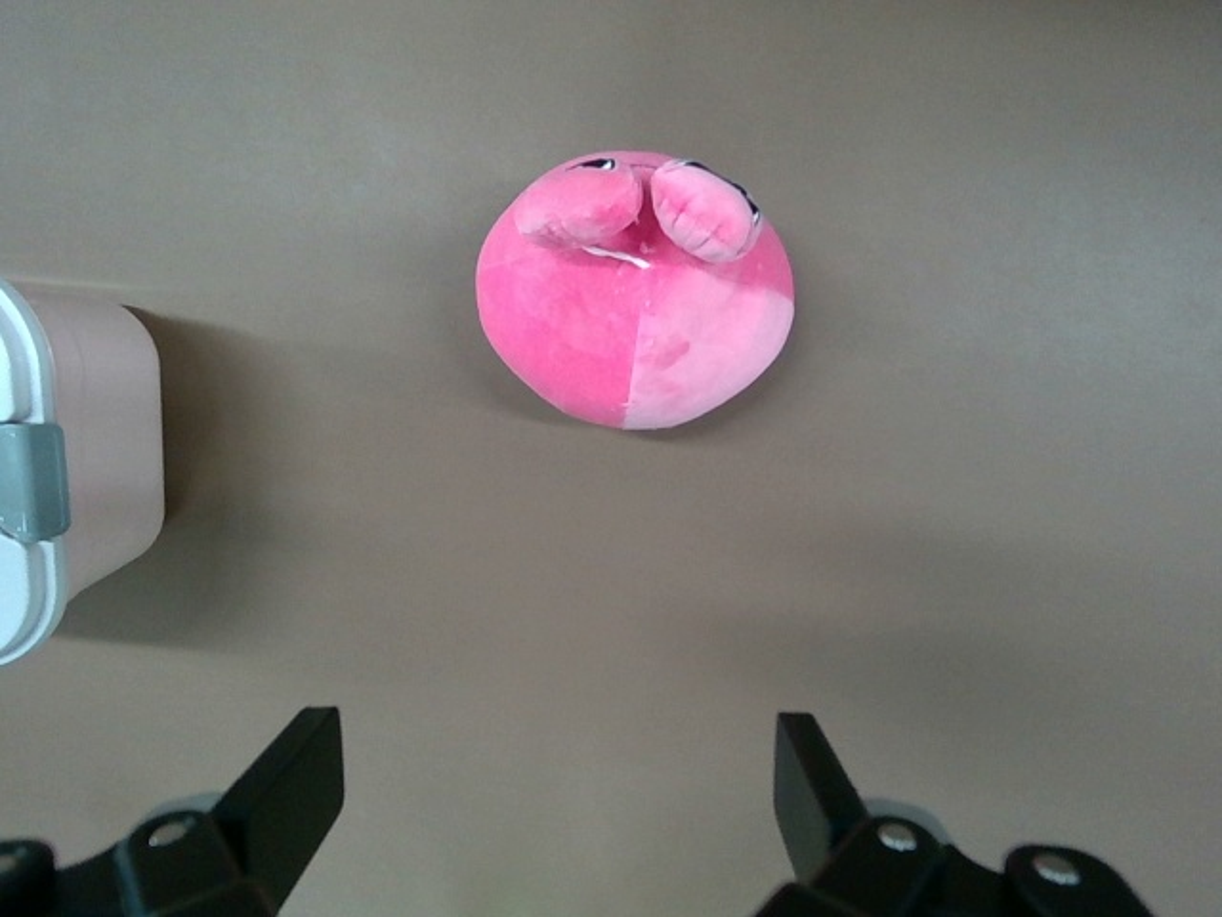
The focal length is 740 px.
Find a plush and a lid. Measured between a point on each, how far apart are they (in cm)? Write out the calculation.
Plush: pixel (634, 277), depth ≈ 37.7 cm
Lid: pixel (31, 440), depth ≈ 39.4 cm
Difference across the image ≈ 33.5 cm
Depth difference = 39.4 - 37.7 = 1.7 cm
Total distance = √(difference across the image² + depth difference²) = √(33.5² + 1.7²) = 33.5 cm
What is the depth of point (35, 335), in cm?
39.6
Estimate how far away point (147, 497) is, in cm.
52.1
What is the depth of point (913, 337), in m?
0.505
